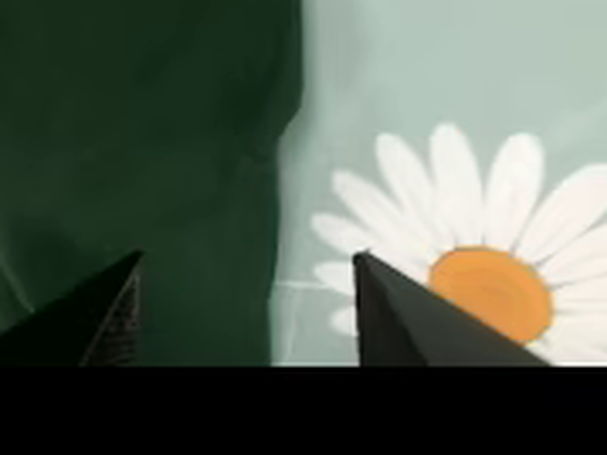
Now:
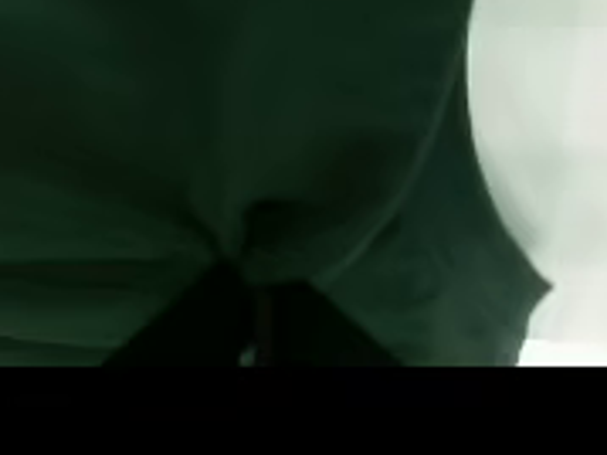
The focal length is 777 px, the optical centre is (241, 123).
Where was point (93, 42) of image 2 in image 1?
out of view
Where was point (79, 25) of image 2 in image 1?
out of view
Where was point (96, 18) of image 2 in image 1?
out of view
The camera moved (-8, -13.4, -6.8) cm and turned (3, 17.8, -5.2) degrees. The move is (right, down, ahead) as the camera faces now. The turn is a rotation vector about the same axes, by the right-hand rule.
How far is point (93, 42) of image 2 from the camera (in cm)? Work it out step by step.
Same point in image 1: out of view, so can't triangulate
Depth ≈ 26.5 cm
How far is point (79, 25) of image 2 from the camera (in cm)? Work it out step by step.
Same point in image 1: out of view, so can't triangulate
Depth ≈ 26.4 cm
